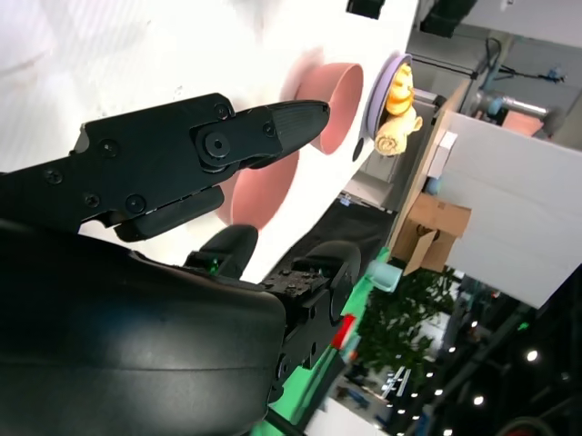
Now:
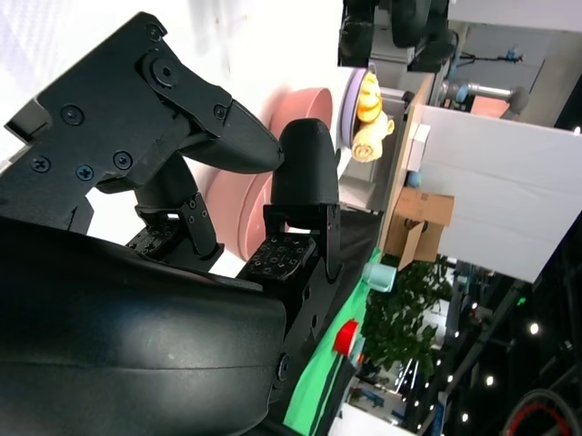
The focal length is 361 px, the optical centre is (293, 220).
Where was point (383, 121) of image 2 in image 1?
[411, 116]
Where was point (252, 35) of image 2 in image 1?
out of view
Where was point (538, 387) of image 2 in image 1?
[527, 415]
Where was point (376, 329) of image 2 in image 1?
[371, 331]
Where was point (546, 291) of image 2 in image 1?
[550, 320]
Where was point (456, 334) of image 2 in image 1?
[452, 350]
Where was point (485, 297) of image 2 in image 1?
[486, 317]
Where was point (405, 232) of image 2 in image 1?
[415, 238]
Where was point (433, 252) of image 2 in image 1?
[441, 262]
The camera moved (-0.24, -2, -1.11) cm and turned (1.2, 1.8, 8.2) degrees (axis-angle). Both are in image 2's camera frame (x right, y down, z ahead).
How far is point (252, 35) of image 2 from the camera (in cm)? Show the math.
In image 1: out of view, so can't triangulate
Depth by eye ≈ 37.1 cm
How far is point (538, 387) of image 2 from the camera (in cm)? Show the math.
In image 1: (527, 415)
Lens distortion: small
Without the rotation = (527, 415) rotated by (-1.2, -1.8, -8.2) degrees = (539, 386)
Disparity in x = 539 - 538 = 1 px, too small to triangulate
Depth by eye ≈ 419.7 cm
